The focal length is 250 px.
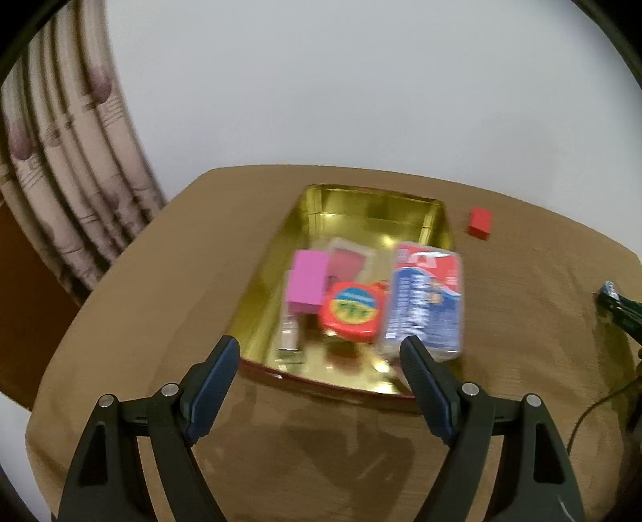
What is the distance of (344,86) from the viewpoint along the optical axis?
0.364 m

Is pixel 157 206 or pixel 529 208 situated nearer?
pixel 529 208

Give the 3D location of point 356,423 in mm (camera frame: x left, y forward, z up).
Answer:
(-29, 179, -128)

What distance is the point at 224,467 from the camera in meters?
0.153

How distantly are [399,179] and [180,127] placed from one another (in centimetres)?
55.6

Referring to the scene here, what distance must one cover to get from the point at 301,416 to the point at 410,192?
37.5 cm

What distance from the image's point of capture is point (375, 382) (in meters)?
0.202

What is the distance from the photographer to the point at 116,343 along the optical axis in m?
0.234

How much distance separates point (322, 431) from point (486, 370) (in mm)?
167

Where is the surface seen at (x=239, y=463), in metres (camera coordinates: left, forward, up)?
(0.070, 0.156, -0.165)

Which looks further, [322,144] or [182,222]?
[322,144]

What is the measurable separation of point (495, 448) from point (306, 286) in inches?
9.51

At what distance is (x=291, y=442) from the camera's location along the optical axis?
17.0 centimetres

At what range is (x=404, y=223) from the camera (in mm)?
338

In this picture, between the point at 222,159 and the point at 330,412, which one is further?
the point at 222,159

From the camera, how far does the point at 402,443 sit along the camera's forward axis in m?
0.162

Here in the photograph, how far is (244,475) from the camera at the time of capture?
14.9 centimetres

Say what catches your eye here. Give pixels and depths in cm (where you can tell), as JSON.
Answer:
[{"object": "red block", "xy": [480, 224], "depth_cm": 31.4}, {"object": "dark cable", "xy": [578, 423]}, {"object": "gold-lined toffee tin", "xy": [439, 224], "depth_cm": 29.5}, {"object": "curtain", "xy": [76, 160]}, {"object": "pink block", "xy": [306, 281], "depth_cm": 22.9}]
